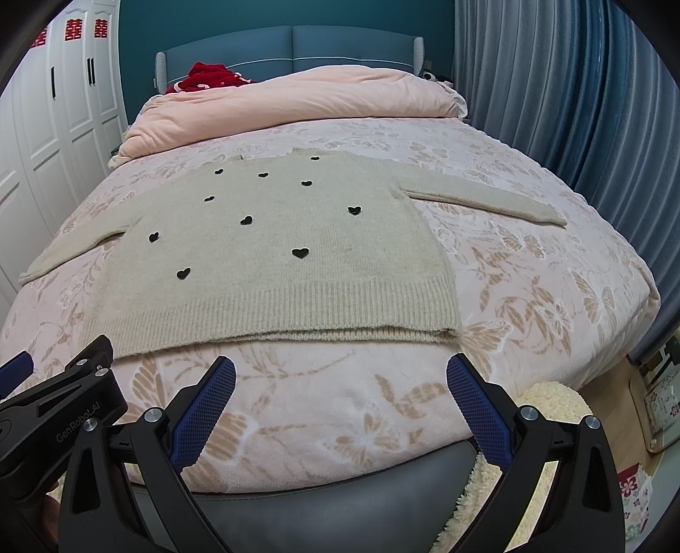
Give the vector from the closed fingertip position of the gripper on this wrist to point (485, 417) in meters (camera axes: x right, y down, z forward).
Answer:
(0.047, 0.008, -0.058)

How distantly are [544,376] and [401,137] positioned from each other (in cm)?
85.3

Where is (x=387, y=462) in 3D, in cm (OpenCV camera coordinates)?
(3.9, 15.0, 18.5)

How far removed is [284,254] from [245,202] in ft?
0.547

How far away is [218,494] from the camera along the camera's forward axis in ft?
0.532

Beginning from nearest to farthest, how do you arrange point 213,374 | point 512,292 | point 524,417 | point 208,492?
point 524,417 < point 213,374 < point 208,492 < point 512,292

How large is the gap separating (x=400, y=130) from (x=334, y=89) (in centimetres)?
38.3

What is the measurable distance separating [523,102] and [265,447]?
199.6cm

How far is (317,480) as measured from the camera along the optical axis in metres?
0.174

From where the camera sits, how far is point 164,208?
40.8cm

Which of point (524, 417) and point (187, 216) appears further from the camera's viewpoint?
point (187, 216)

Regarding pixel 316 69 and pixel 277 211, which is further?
pixel 316 69

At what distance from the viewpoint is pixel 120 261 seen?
0.297 metres

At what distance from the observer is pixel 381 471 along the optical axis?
185 millimetres

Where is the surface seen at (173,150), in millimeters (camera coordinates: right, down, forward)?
(-653, -524, 764)

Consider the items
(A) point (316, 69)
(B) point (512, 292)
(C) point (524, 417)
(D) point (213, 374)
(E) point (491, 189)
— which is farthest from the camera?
(A) point (316, 69)

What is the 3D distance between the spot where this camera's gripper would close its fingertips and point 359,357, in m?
0.107

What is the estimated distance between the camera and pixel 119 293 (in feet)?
0.847

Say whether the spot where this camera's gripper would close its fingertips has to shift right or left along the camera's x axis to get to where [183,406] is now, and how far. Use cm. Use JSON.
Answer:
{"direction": "left", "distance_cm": 5.5}

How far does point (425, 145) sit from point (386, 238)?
60.4 centimetres

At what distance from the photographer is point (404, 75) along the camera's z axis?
3.850ft

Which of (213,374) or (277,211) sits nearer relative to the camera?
(213,374)

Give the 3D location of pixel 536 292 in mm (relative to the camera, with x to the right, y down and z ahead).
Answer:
(270, 9, 292)

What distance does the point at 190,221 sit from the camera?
0.372 meters

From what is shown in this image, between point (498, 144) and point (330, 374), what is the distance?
122.9cm

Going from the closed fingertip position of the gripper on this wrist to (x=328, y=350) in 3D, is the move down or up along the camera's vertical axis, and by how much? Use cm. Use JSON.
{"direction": "down", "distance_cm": 2.2}

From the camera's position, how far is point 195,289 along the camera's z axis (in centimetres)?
27.0
